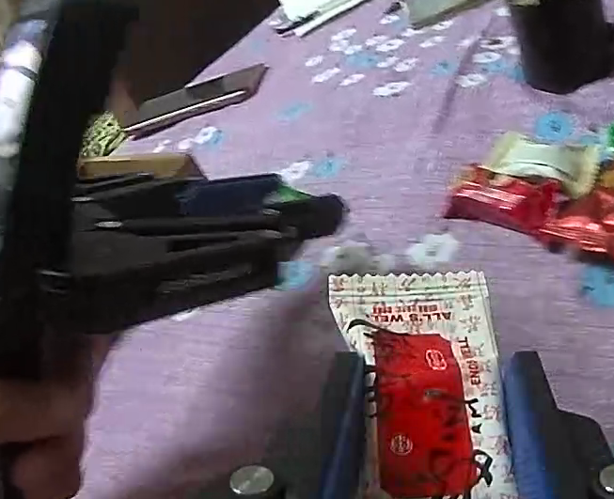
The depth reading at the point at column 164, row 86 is 61.2in.
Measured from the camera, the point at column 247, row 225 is 8.3in away.
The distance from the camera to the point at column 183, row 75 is 62.6in.
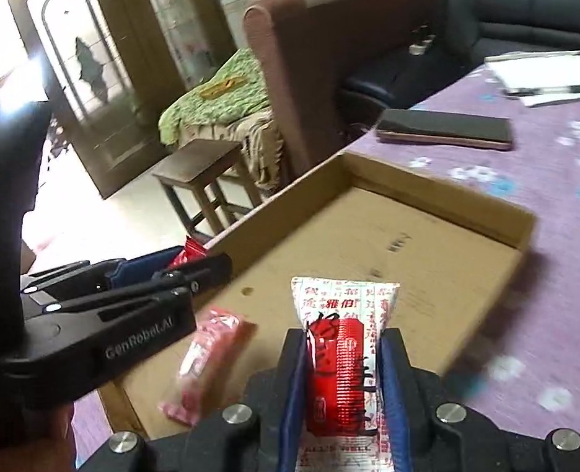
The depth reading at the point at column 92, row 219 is 104.8in.
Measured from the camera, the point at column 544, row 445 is 2.2in away.
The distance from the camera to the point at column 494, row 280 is 9.5in.
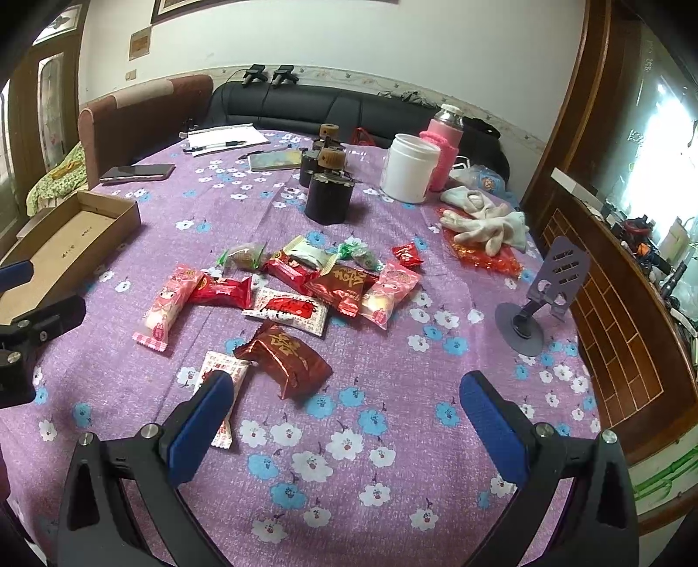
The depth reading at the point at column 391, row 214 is 14.3in.
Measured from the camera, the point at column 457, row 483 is 6.1in away.
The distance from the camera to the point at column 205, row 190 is 14.3in.
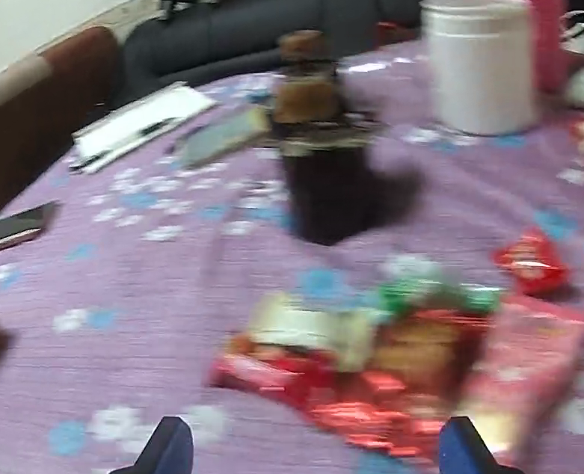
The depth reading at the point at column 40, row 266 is 14.9in.
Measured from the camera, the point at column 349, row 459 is 6.4in away.
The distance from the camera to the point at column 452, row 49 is 12.3in.
